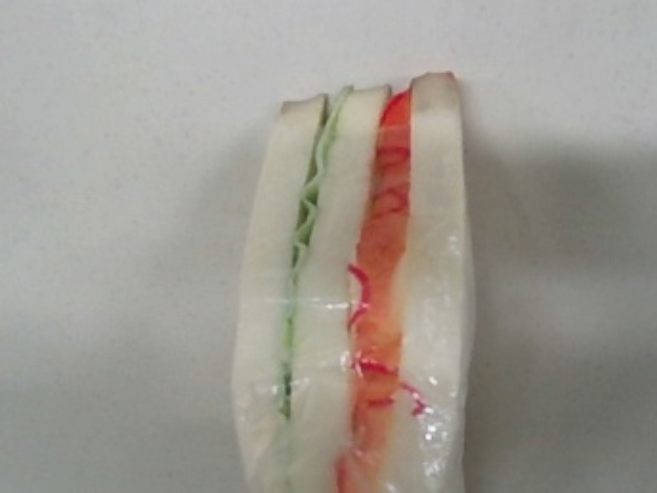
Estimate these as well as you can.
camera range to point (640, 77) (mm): 185
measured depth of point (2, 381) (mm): 236
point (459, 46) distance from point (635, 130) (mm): 50
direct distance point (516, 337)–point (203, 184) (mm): 98
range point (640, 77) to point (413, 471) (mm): 118
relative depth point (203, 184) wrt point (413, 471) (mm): 79
